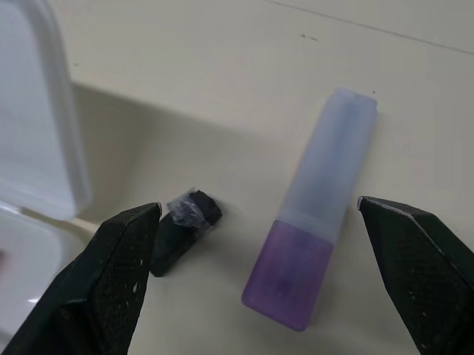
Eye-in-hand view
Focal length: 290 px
Operator: Set the gripper width for the chunky lilac marker at column 284, row 285: how wide is it, in centimetres? Answer in JSON.
Robot: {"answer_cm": 2.7}
Operator: What distance separates the chunky lilac marker at column 284, row 285 from the camera, in centimetres? Answer in JSON.
Robot: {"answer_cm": 11.1}
